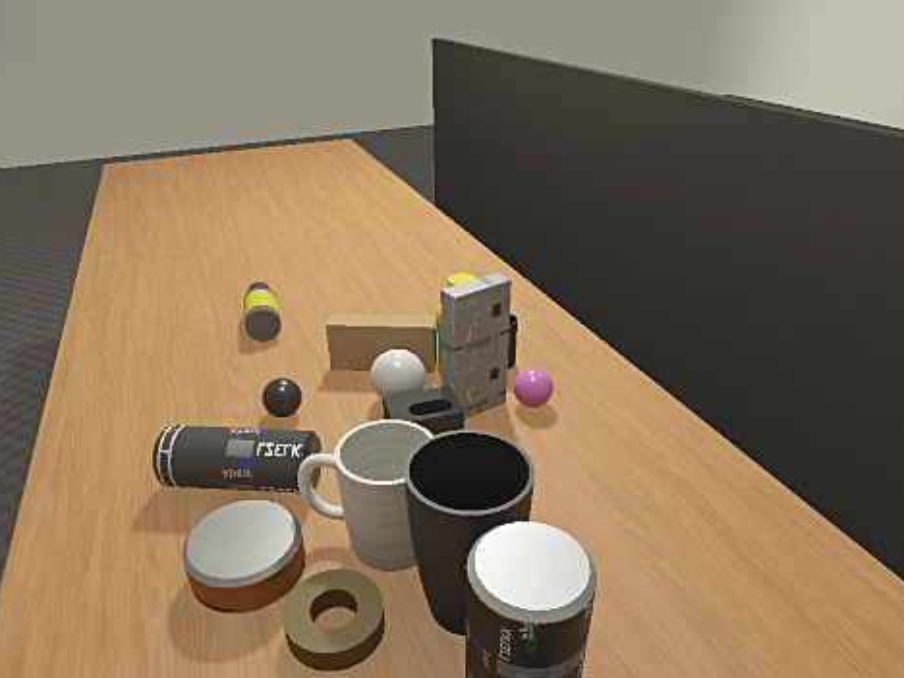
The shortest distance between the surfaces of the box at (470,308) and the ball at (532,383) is 7 mm.
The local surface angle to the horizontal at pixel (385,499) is 89 deg.
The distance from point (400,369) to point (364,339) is 90 mm.
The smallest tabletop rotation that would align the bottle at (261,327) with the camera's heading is 17 deg.
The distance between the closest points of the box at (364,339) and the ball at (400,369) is 27 mm.
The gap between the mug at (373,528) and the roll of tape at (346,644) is 19 mm.
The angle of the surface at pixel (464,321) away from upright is 0 deg.
